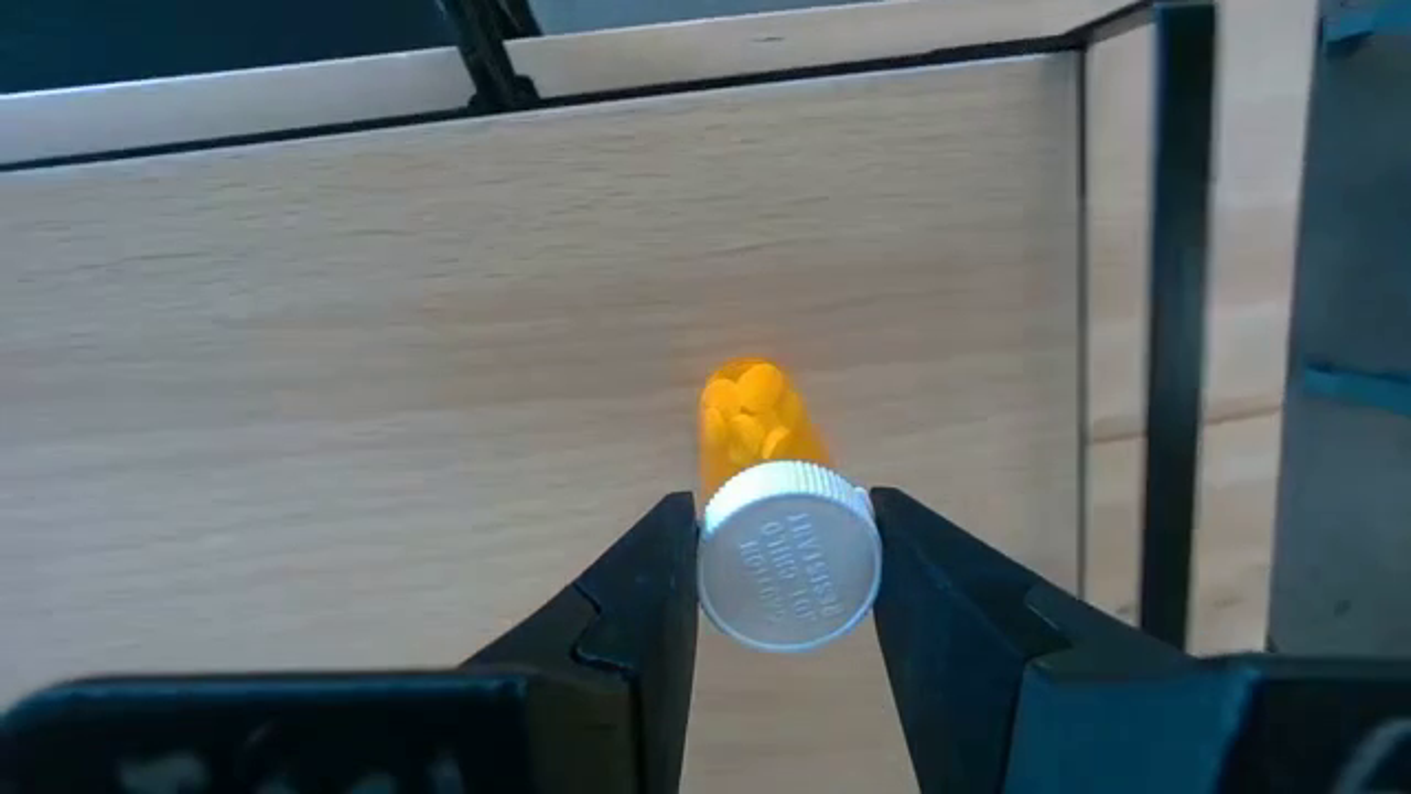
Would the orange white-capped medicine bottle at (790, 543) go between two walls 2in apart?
Yes.
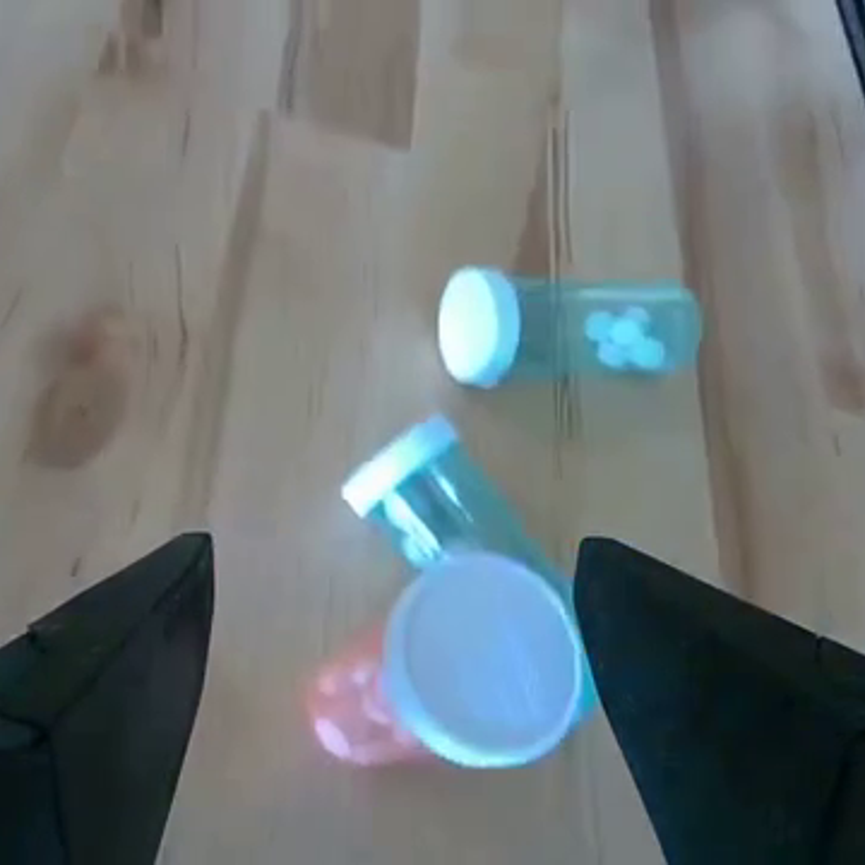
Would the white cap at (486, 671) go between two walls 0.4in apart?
No.
